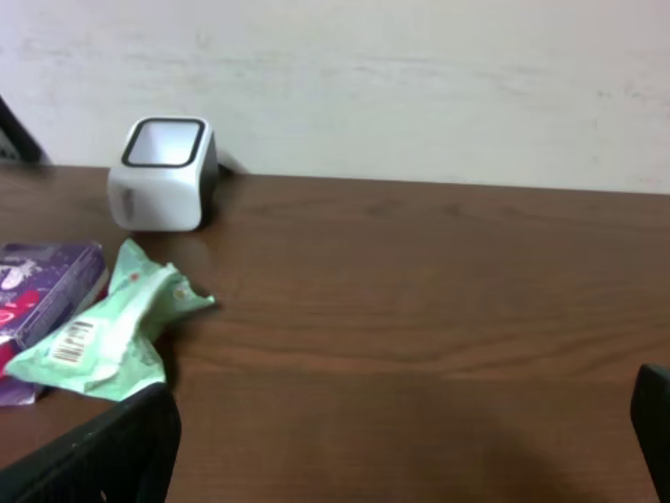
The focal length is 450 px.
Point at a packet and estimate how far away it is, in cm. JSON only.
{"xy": [97, 358], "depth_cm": 26.9}
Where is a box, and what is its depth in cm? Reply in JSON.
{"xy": [23, 285], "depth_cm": 28.9}
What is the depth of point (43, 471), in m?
0.062
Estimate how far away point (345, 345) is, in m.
0.343
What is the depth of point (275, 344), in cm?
34.0
